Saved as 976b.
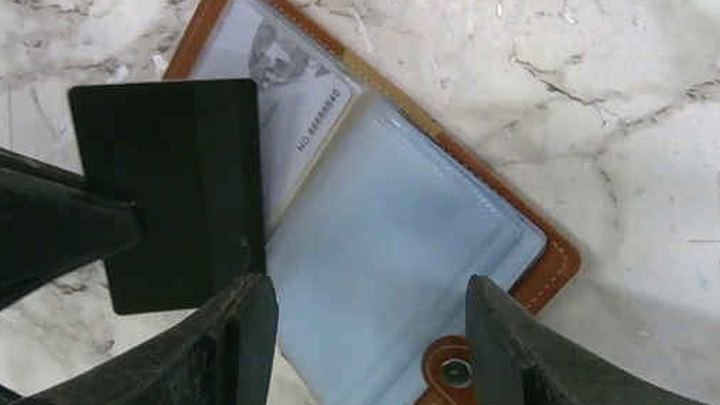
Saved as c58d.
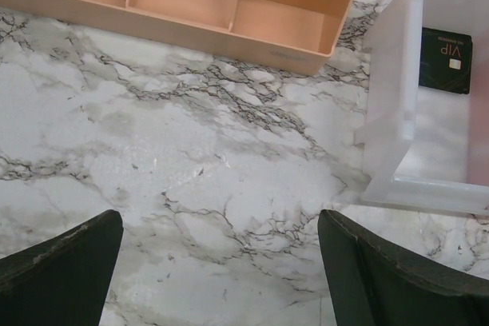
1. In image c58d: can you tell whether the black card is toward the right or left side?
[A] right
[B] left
A
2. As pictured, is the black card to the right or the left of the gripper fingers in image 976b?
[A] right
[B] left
B
